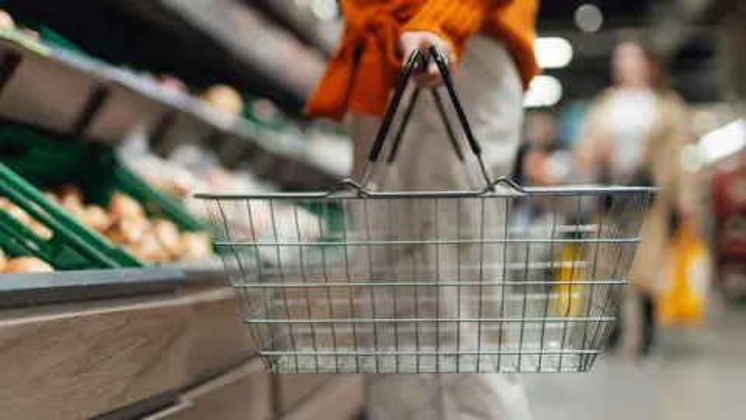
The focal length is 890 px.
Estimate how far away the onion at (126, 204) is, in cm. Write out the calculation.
Opposite edges: (107, 210), (144, 210)
Physical size ~ 9.2 cm
Size in the image = 144 - 107 = 37 px
Distance from the camera = focal length * physical size / size in the image = 890 * 9.2 / 37 = 221.3 cm
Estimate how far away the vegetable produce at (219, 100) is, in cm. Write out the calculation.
Opposite edges: (201, 95), (243, 109)
Physical size ~ 18.7 cm
Size in the image = sqrt((243 - 201)**2 + (109 - 95)**2) = 44 px
Distance from the camera = focal length * physical size / size in the image = 890 * 18.7 / 44 = 378.2 cm
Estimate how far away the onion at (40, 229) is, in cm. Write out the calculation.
Opposite edges: (29, 222), (52, 237)
Physical size ~ 5.4 cm
Size in the image = sqrt((52 - 29)**2 + (237 - 222)**2) = 27 px
Distance from the camera = focal length * physical size / size in the image = 890 * 5.4 / 27 = 178.0 cm
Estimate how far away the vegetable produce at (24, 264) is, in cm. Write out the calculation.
Opposite edges: (2, 268), (53, 268)
Physical size ~ 8.3 cm
Size in the image = 53 - 2 = 51 px
Distance from the camera = focal length * physical size / size in the image = 890 * 8.3 / 51 = 144.8 cm
